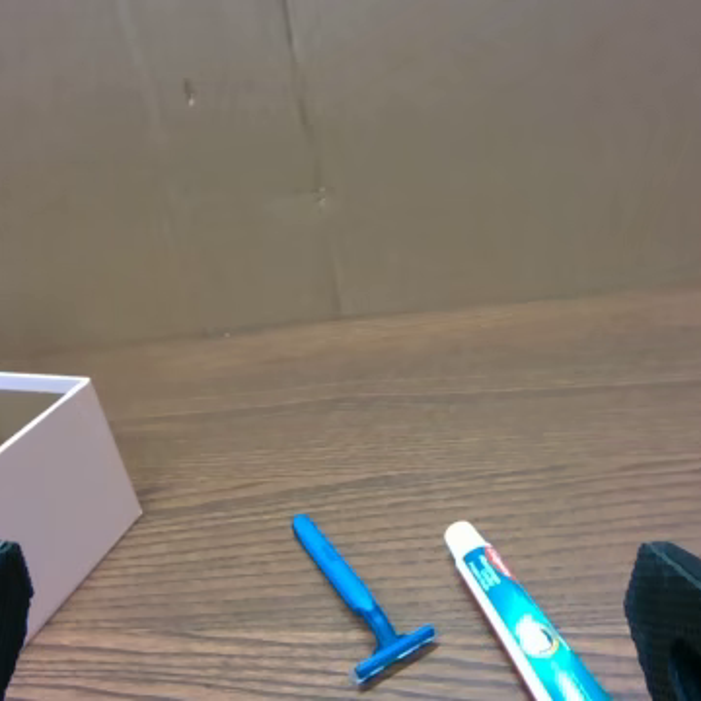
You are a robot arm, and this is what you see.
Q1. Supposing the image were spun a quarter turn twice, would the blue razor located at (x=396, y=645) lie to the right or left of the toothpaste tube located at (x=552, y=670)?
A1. Right.

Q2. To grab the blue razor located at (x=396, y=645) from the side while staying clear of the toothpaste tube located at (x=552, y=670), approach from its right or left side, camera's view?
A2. Left.

